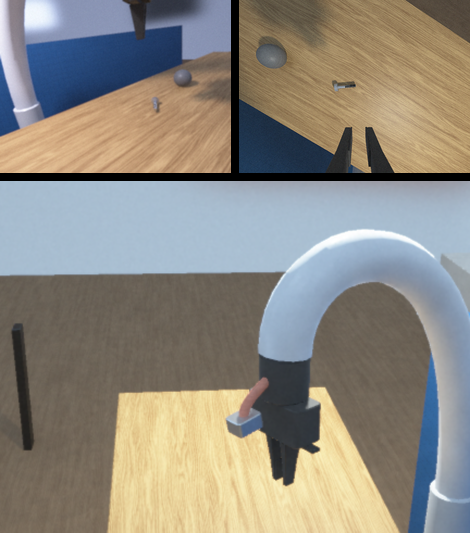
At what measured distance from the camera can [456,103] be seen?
0.307 metres

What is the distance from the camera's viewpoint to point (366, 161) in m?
0.361

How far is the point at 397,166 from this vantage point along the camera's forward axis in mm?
356

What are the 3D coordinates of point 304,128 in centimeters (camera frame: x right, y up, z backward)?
(-17.3, -14.6, -35.5)

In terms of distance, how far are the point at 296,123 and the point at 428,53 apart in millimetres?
470

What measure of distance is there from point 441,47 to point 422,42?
5.3 cm

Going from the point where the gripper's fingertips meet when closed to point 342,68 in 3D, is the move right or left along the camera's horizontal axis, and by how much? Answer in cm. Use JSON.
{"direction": "left", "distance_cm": 4.1}

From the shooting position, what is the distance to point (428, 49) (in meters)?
0.287

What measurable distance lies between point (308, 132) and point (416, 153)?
373 mm

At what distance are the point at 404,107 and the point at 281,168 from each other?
60.7 centimetres

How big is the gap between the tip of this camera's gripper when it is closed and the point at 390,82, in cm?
22.9

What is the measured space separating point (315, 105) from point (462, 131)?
1.551 feet

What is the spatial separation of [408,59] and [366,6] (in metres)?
0.186

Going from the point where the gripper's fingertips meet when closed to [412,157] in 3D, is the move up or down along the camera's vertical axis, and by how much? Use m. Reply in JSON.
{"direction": "down", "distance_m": 0.186}

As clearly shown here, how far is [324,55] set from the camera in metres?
0.308

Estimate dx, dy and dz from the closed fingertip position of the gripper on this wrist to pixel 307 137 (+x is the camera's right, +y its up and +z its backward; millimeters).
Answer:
(-169, -125, -244)

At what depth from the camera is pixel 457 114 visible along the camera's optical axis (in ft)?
1.025

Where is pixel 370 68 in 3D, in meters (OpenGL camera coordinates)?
(0.047, 0.054, -0.306)

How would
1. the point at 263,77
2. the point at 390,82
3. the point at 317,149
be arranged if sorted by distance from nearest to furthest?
the point at 390,82 → the point at 263,77 → the point at 317,149

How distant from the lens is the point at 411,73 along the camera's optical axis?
0.301 metres

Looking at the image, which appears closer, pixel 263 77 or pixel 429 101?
pixel 429 101

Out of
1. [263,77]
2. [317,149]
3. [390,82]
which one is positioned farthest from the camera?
[317,149]

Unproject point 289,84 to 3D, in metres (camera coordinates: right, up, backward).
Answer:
(-0.209, 0.005, -0.331)

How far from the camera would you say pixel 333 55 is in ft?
1.005

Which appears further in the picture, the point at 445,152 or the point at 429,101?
the point at 445,152

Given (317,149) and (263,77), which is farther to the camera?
(317,149)

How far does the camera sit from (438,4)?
0.923 m
